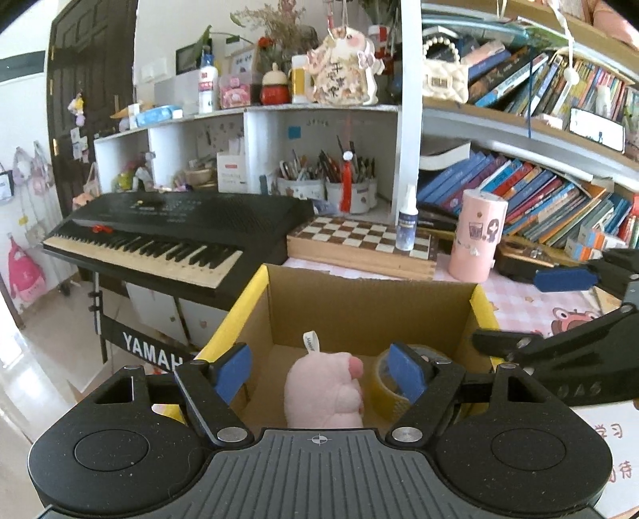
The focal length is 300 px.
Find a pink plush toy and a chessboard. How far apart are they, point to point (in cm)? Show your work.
Pink plush toy: at (326, 393), depth ≈ 23.5 cm
Chessboard: at (360, 244), depth ≈ 54.6 cm
Offset in the image plane ≈ 17.0 cm
Depth offset = 54.6 - 23.5 = 31.1 cm
Distance = √(offset in the image plane² + depth offset²) = √(17.0² + 31.1²) = 35.4 cm
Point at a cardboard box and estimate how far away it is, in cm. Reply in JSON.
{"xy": [372, 304], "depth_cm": 31.8}
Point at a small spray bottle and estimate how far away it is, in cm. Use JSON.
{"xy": [407, 220], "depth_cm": 49.3}
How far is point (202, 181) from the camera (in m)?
0.91
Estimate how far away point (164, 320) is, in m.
1.19
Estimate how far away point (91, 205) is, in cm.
85.6
